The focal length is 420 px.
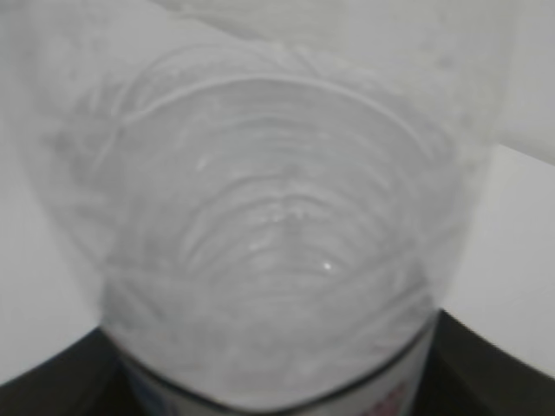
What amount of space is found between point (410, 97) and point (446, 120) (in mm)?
37

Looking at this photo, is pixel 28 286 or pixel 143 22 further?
pixel 143 22

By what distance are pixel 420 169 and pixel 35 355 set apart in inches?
10.76

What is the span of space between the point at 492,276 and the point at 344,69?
0.224 m

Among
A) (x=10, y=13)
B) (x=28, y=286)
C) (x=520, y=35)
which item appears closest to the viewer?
(x=28, y=286)

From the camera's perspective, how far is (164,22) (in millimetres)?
445

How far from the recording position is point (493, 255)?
0.275 m

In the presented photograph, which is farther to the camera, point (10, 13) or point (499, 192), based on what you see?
point (10, 13)

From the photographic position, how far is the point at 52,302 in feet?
0.730

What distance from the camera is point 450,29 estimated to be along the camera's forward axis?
334 millimetres

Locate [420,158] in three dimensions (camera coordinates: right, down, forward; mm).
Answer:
(111, -27, 336)

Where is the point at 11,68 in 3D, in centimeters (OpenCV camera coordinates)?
(-23.1, -10.7, 36.9)

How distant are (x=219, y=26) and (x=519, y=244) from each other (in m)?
0.344

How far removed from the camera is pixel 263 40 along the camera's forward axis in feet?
1.406

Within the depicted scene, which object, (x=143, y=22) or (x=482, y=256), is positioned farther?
(x=143, y=22)

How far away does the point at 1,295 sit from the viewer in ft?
0.728

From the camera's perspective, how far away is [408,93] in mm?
378

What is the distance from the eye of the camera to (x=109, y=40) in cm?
41.5

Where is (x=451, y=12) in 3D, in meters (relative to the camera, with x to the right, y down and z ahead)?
(0.129, -0.136, 0.323)

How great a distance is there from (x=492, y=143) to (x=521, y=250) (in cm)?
11.5

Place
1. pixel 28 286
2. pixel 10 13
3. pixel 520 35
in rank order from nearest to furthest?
pixel 28 286 → pixel 520 35 → pixel 10 13

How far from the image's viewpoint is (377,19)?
0.360 metres

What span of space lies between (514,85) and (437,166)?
0.278ft
